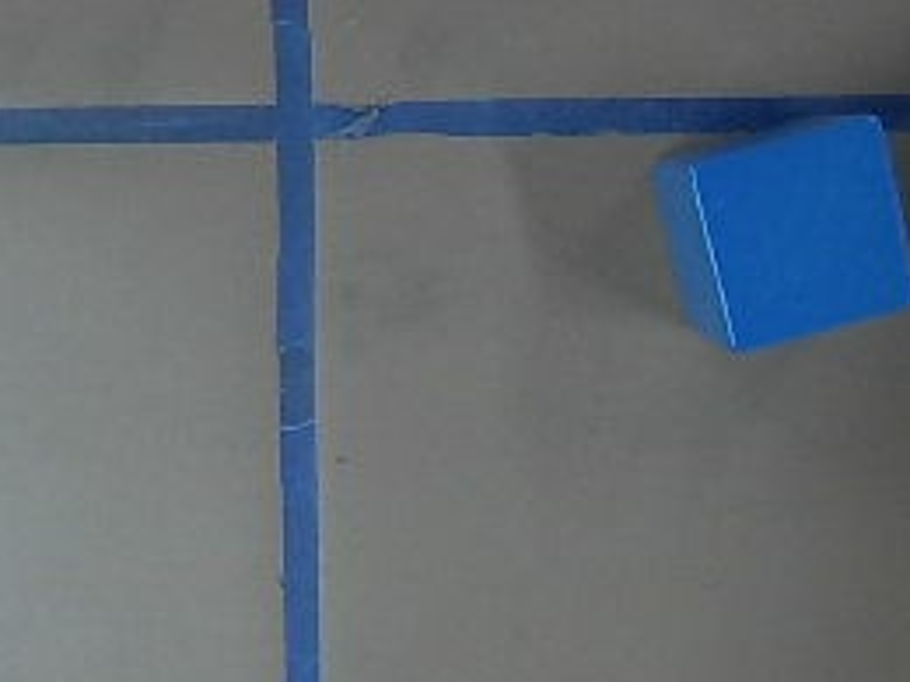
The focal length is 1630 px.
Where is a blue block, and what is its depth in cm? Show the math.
Position in the image: (789, 239)
Opposite edges: (763, 133), (812, 330)
Span in the image = √((812 − 763)² + (330 − 133)²) = 203 px
True span ≈ 5.1 cm
Distance from the camera = focal length × true span / span in the image = 1630 × 5.1 / 203 = 41.0 cm
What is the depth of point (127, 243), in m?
0.451
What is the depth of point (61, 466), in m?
0.461
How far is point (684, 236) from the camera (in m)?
0.428
